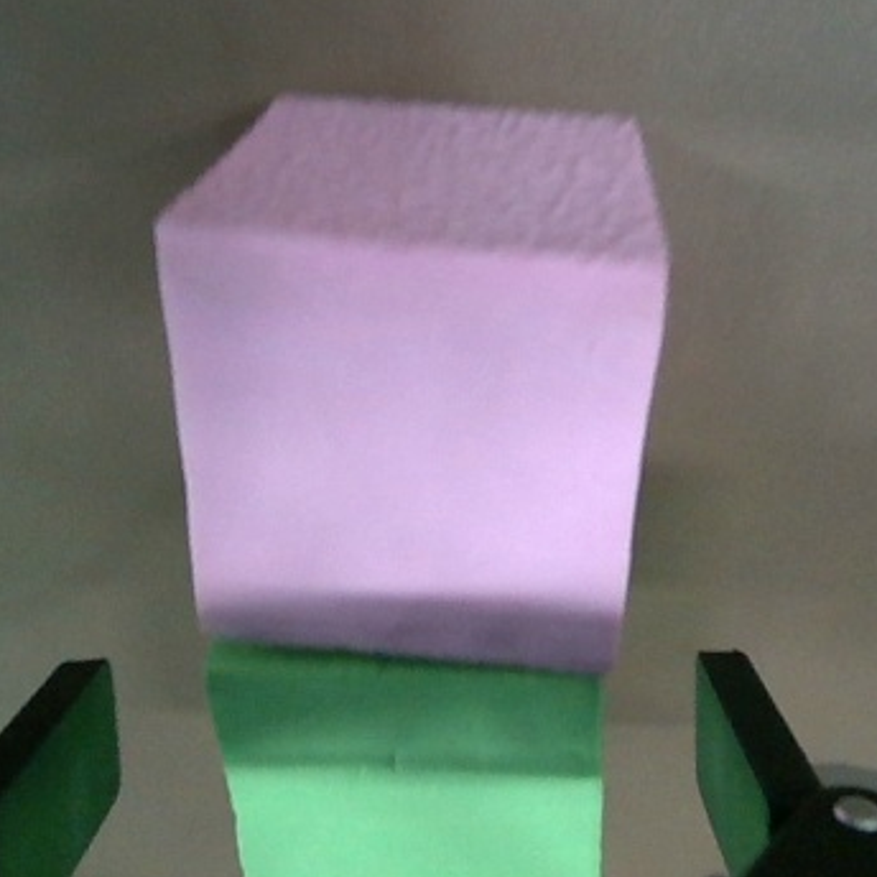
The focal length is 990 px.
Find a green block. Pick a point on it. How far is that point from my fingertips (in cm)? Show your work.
Where the fingertips would meet: at (410, 669), depth ≈ 16.4 cm
Green block: at (409, 794), depth ≈ 14.6 cm
Forward = object depth - fingertip depth = 14.6 - 16.4 = -1.8 cm
Right of the fingertips ≈ 0.1 cm
Down from the fingertips ≈ 1.2 cm
Straight-line distance = sqrt(forward^2 + right^2 + down^2) = sqrt((-1.8)^2 + 0.1^2 + 1.2^2) = 2.2 cm
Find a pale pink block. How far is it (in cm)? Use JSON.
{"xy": [409, 383], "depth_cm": 12.3}
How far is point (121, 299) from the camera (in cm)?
19.1
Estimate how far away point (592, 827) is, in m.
0.15
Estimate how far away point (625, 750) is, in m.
0.24
